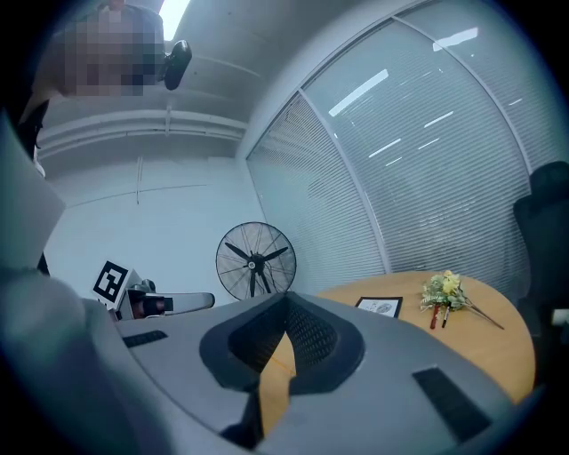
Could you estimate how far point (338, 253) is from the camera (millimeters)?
About 1002 mm.
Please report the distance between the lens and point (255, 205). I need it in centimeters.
That's 165 cm.
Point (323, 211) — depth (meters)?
Approximately 1.03 m.
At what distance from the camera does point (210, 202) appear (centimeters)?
That's 147 cm.
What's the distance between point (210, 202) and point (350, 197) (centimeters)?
About 148 cm, straight-line.
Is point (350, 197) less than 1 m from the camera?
yes
